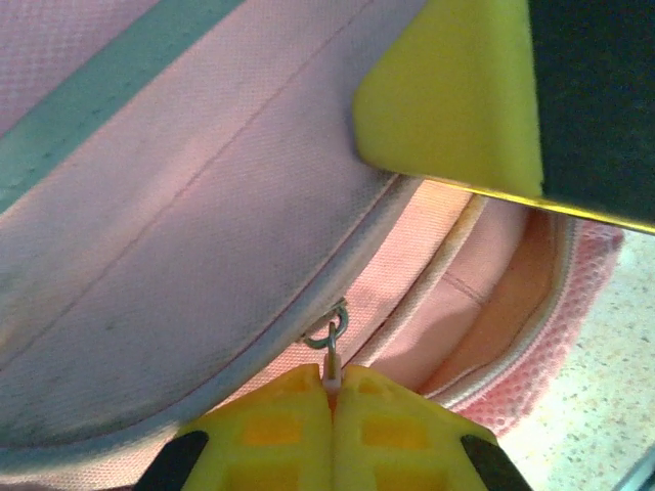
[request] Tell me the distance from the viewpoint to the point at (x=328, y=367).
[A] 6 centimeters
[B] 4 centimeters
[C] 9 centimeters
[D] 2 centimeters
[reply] [C] 9 centimeters
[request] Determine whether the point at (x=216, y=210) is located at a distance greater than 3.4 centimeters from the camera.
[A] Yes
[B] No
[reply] [A] Yes
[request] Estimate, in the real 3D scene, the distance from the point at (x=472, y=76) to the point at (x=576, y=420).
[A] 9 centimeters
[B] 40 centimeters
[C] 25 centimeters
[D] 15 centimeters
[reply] [C] 25 centimeters
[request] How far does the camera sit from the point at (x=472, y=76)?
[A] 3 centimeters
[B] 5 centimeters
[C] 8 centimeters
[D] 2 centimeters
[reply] [B] 5 centimeters
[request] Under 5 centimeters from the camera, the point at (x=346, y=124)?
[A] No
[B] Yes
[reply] [A] No
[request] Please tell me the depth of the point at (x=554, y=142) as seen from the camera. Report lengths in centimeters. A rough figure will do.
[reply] 5 centimeters
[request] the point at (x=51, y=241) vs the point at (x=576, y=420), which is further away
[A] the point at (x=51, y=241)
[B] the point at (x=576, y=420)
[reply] [B] the point at (x=576, y=420)
